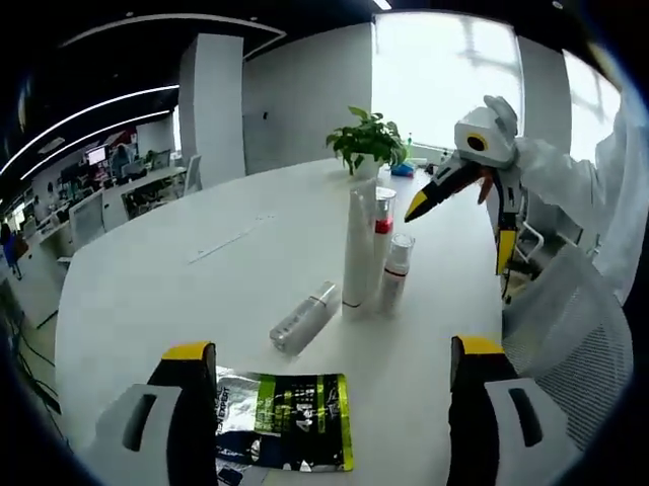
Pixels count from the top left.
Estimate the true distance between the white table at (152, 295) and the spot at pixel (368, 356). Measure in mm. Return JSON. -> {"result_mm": 396}
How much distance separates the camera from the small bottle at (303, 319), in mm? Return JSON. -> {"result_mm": 258}
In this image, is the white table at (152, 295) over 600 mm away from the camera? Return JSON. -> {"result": false}
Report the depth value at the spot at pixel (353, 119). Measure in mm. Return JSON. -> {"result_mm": 2372}
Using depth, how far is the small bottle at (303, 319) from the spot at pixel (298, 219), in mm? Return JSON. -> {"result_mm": 371}
